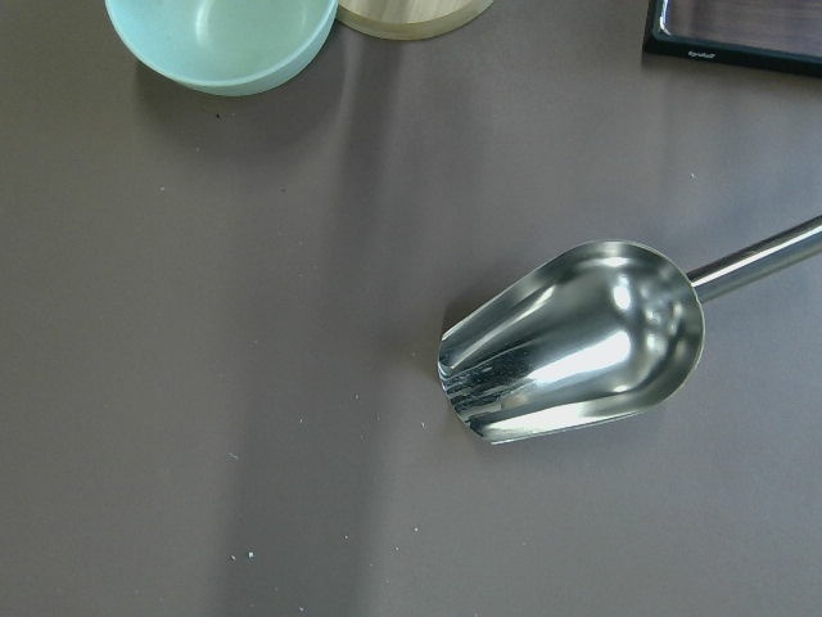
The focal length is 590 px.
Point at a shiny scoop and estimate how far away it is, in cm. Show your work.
Location: (595, 337)
Edge pixels: (619, 242), (652, 404)
Size in pixels = √((652 - 619)² + (404 - 242)²) = 165 px
Actual size ≈ 9.2 cm
Distance from the camera = focal length · actual size / size in pixels = 590 · 9.2 / 165 = 32.9 cm
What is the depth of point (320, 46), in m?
0.348
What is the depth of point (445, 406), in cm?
36.3
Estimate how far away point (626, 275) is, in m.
0.331
